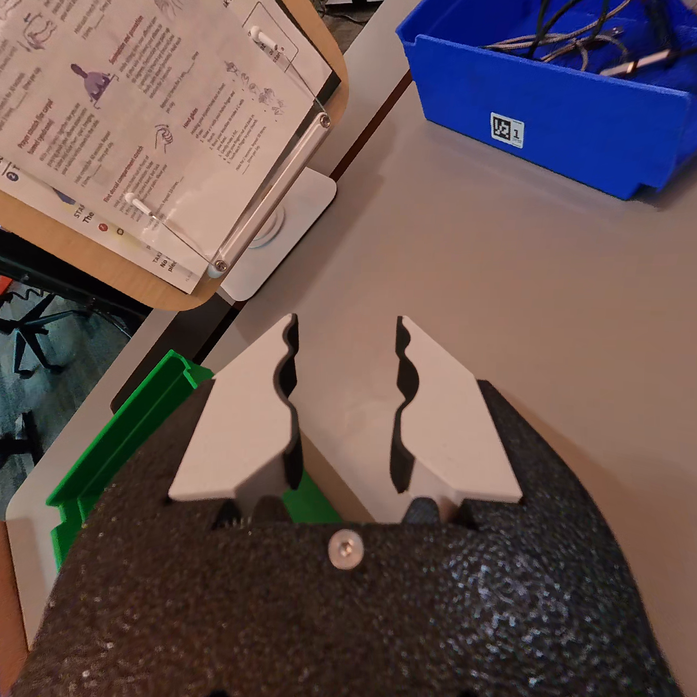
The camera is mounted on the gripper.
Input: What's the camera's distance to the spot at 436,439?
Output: About 7.4 cm.
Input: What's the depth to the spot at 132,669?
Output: About 3.8 cm.
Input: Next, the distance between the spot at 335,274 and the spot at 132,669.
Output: About 36.7 cm.
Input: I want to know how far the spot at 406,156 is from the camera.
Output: About 38.9 cm.
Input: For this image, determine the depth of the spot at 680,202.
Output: About 25.3 cm.
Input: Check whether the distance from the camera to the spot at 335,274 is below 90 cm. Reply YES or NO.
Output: YES.
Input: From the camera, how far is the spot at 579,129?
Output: About 24.7 cm.
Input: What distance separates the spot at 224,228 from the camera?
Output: About 30.0 cm.
